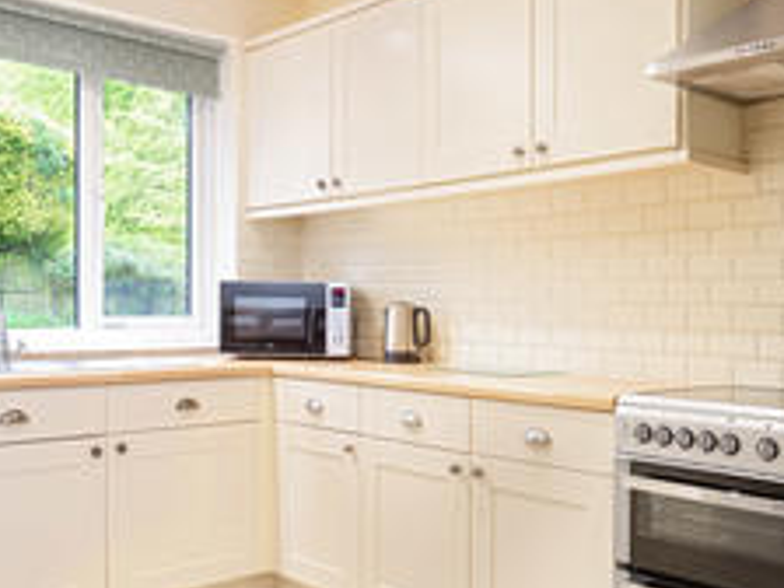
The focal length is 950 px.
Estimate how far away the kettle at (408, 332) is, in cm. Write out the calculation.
Edge pixels: (406, 300), (406, 363)
Actual size ≈ 24.7 cm
Size in pixels = 363 - 300 = 63 px
Distance = focal length * actual size / size in pixels = 950 * 24.7 / 63 = 372.5 cm
